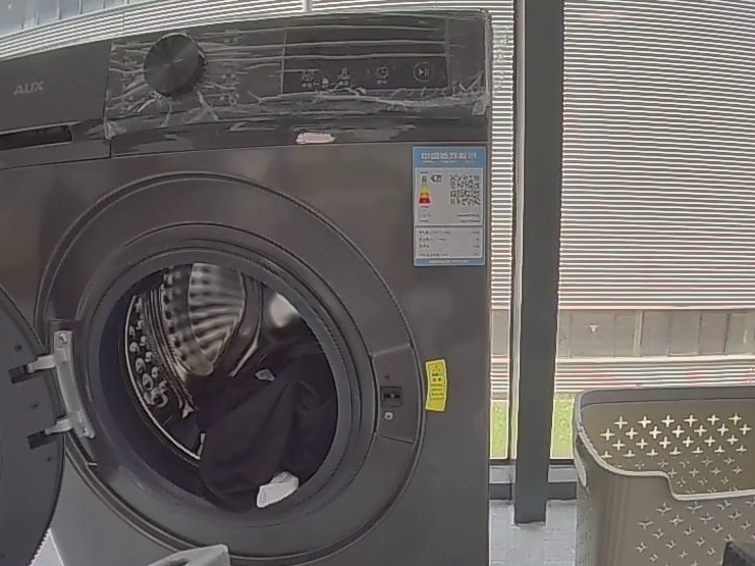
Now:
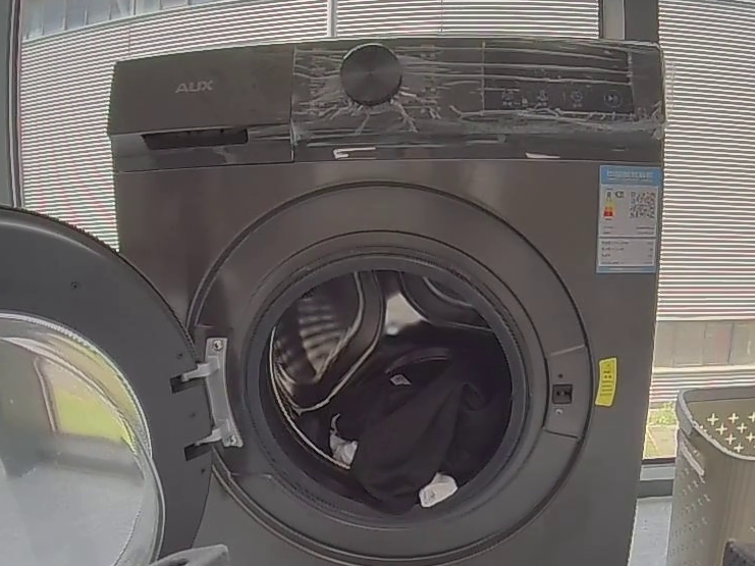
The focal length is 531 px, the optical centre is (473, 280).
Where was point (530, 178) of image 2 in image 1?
[338, 164]
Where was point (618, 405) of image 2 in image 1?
[453, 410]
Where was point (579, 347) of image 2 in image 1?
[404, 346]
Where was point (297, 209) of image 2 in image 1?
[118, 204]
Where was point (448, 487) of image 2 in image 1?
[287, 488]
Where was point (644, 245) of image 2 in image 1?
[468, 234]
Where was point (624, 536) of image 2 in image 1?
[479, 548]
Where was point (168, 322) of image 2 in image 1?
[6, 316]
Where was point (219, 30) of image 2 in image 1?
[138, 23]
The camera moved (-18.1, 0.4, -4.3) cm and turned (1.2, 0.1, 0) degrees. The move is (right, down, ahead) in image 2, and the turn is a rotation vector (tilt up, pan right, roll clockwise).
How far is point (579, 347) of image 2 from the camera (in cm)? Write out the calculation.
Same point in image 1: (404, 346)
Lens distortion: small
With the camera's turn undone = (404, 346) rotated by (-1.2, -0.1, 0) degrees = (403, 357)
Parallax in x = 403 - 579 = -176 px
Pixels from centre = 403 - 473 = -70 px
Depth = (focal length × move right - pixels from centre × move ahead) / parallax = (531 × (-18.1) - (-70) × (-4.3)) / (-176) = (-9611.1 - 301) / (-176) = -9912.1 / (-176) = 56.3 cm
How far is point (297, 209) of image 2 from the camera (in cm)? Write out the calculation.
Same point in image 1: (118, 204)
Lens distortion: too large to triangulate
Estimated depth ≈ 51.3 cm
